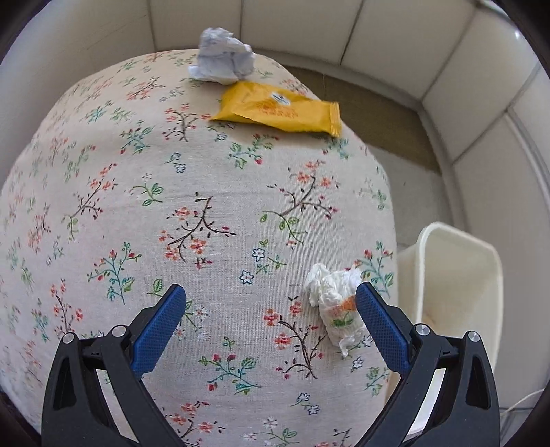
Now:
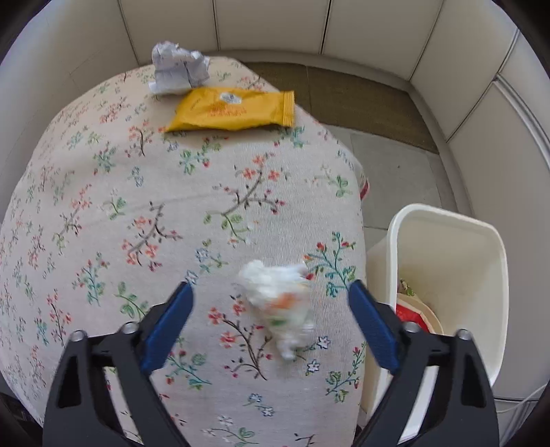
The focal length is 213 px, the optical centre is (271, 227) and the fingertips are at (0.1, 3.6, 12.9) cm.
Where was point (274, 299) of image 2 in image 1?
[341, 301]
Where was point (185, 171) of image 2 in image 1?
[236, 165]
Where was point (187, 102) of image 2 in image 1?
[236, 94]
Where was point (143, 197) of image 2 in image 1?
[185, 185]
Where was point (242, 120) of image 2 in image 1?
[296, 123]
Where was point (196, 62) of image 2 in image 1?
[244, 55]
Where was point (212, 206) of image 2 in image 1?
[267, 205]
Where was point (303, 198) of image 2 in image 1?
[352, 208]
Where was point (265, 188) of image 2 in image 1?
[319, 194]
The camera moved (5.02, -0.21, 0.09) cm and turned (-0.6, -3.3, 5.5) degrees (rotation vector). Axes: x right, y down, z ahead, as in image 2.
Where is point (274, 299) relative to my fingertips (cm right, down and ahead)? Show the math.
In image 1: (341, 301)
Lens distortion: too large to triangulate
Depth ≈ 11.0 cm
Right of the camera ≈ 0.2 cm
Down from the camera ≈ 3.9 cm
Offset = (right, down, depth) - fingertips = (0.2, 3.9, 11.0) - (0.1, 3.6, 12.9) = (0.1, 0.3, -1.9) cm
If I closed now, would that point be between the fingertips? yes
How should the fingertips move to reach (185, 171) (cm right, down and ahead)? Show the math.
In image 1: (236, 165)
Lens distortion: too large to triangulate
Depth ≈ 16.9 cm
Right of the camera ≈ -7.4 cm
Down from the camera ≈ -4.8 cm
Offset = (right, down, depth) - fingertips = (-7.4, -4.8, 16.9) - (0.1, 3.6, 12.9) = (-7.5, -8.4, 4.0) cm
If I closed now, would that point be between the fingertips? no
